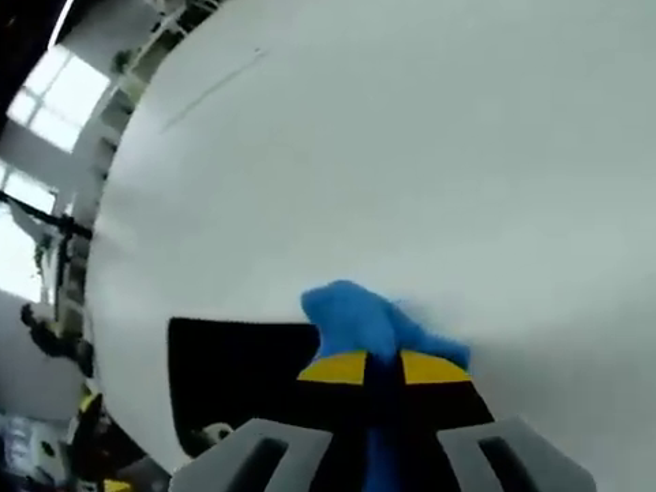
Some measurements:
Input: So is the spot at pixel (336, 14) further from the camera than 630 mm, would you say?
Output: no
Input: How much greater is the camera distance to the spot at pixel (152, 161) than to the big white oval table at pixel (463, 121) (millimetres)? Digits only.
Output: 292
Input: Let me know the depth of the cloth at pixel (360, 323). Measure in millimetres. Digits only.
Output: 115
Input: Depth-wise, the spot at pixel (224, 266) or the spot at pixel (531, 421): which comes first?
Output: spot at pixel (531, 421)
